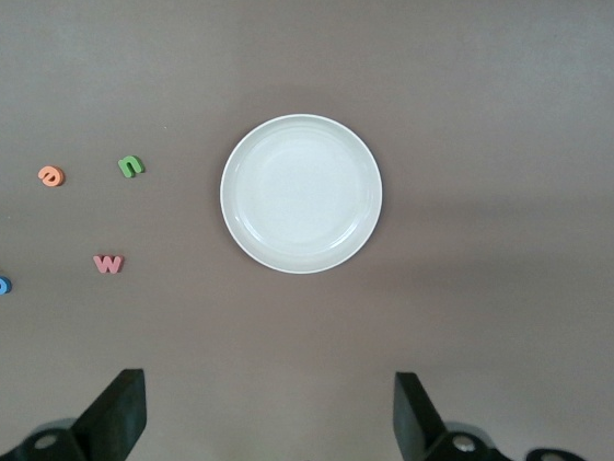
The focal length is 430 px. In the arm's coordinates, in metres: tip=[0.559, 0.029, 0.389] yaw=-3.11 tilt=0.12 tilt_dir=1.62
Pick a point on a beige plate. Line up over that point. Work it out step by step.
Beige plate: pixel (302, 192)
Where the gripper would land: (289, 204)
Gap right in the image ≈ 0.017 m
Gap up in the image ≈ 0.015 m
Image right, in the arm's axes = (cos(yaw), sin(yaw)) = (cos(-3.11), sin(-3.11)) = (-1.000, -0.032)
Image up, in the arm's axes = (-sin(yaw), cos(yaw)) = (0.032, -1.000)
Move = gap right · image right + gap up · image up = 0.017 · (-1.000, -0.032) + 0.015 · (0.032, -1.000) = (-0.017, -0.016) m
Goal = tip + move = (0.559, 0.029) + (-0.017, -0.016) = (0.542, 0.013) m
Length of the move = √((-0.017)² + (-0.016)²) = 0.023 m
Lined up before moving (within 0.02 m)? 0.023 ≥ 0.02, so no
